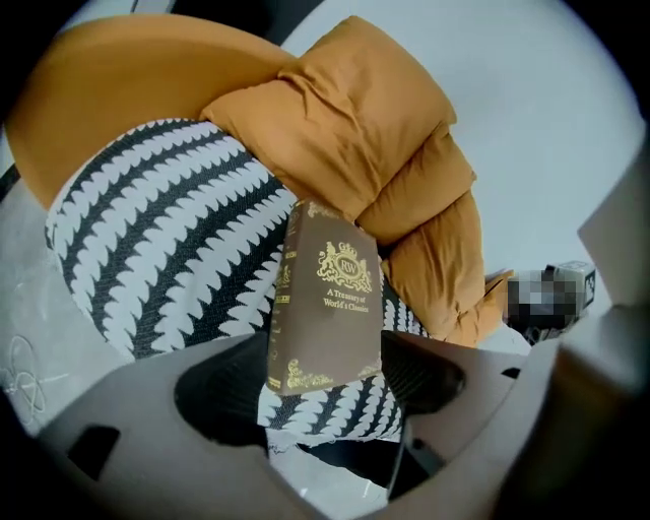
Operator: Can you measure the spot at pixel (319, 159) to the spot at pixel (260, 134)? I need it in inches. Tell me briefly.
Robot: roughly 4.3in
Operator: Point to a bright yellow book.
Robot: I don't see any bright yellow book in this image.
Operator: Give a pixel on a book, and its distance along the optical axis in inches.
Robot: (332, 296), 6.8in
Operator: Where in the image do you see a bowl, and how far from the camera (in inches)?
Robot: I don't see a bowl.
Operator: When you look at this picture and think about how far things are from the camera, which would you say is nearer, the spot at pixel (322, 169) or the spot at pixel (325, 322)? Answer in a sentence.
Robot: The spot at pixel (325, 322) is closest.
